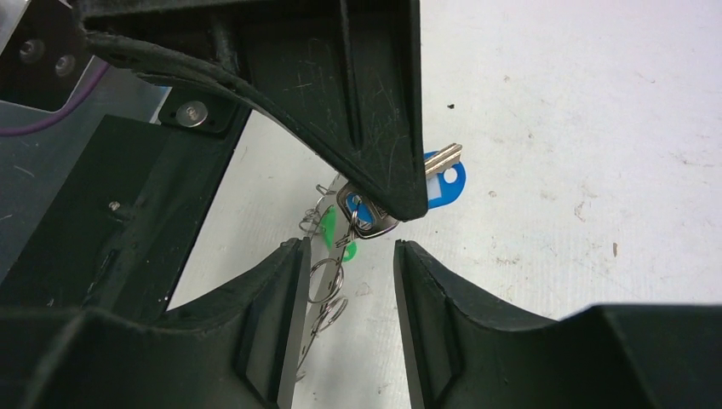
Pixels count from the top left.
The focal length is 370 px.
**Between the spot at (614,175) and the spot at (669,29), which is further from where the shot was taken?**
The spot at (669,29), it's more distant.

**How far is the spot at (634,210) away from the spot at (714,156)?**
That's roughly 10.8 cm.

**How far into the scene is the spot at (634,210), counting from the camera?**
It's about 32.4 cm away.

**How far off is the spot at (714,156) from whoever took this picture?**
The spot at (714,156) sits about 34.6 cm away.

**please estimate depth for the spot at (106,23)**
About 10.4 cm from the camera.

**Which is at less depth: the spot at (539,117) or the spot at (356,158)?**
The spot at (356,158) is nearer.

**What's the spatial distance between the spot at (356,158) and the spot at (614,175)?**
approx 31.4 cm

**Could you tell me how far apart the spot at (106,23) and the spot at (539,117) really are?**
Just about 36.3 cm.

